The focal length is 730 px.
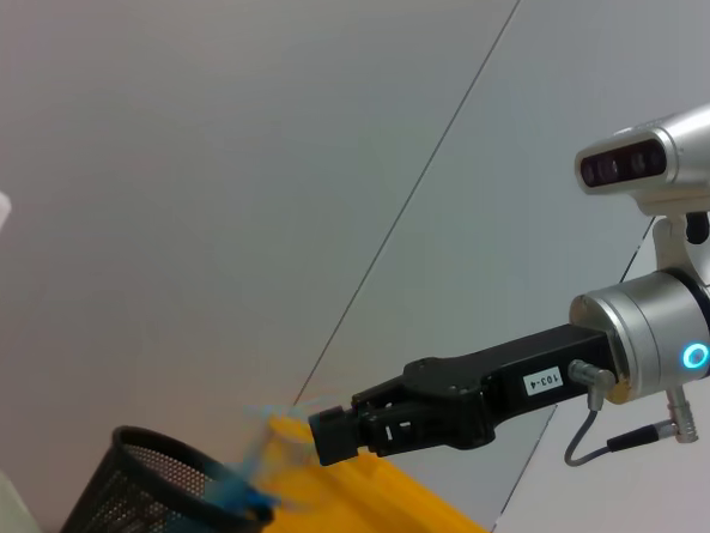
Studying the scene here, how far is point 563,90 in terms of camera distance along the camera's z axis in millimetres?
683

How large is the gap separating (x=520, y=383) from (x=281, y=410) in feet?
0.747

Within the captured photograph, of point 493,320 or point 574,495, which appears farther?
point 574,495

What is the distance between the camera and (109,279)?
429 mm

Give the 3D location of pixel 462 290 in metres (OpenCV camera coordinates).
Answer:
(0.098, 0.022, 0.664)

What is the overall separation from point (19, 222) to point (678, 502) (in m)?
0.678

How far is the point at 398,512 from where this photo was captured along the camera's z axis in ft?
1.417

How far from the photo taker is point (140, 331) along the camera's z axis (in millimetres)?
452

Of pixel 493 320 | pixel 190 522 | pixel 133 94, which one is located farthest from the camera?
pixel 493 320

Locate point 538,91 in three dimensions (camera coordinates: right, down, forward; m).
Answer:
(0.163, -0.156, 0.657)

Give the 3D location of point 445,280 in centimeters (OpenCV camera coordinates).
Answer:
(8.0, 1.3, 64.4)

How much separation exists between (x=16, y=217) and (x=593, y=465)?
2.163 ft

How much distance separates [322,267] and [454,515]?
0.213m

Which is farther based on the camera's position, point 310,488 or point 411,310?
point 411,310

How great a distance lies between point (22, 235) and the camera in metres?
0.390

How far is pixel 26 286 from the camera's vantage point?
1.307 ft

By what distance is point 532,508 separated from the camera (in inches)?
32.56

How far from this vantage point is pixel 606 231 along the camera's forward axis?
0.813 metres

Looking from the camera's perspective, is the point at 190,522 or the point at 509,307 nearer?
the point at 190,522

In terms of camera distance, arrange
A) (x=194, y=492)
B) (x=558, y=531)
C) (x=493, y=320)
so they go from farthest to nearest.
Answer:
(x=558, y=531) → (x=493, y=320) → (x=194, y=492)

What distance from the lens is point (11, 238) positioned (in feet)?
1.267

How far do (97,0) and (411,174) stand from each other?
271mm

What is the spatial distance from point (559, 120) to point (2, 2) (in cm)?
49.4
